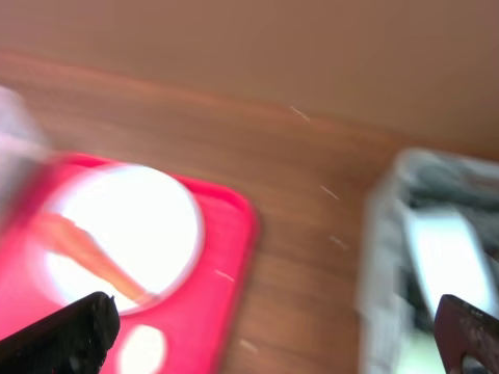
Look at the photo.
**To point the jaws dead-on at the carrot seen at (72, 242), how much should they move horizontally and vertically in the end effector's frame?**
Left by 22.6 cm, then down by 14.1 cm.

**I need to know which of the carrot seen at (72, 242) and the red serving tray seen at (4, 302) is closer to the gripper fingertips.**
The carrot.

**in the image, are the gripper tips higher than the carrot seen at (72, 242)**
No.

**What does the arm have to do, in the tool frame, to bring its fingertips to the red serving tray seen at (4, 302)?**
Left by 30.4 cm, then down by 20.5 cm, then forward by 21.3 cm.

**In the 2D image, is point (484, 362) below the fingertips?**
Yes.

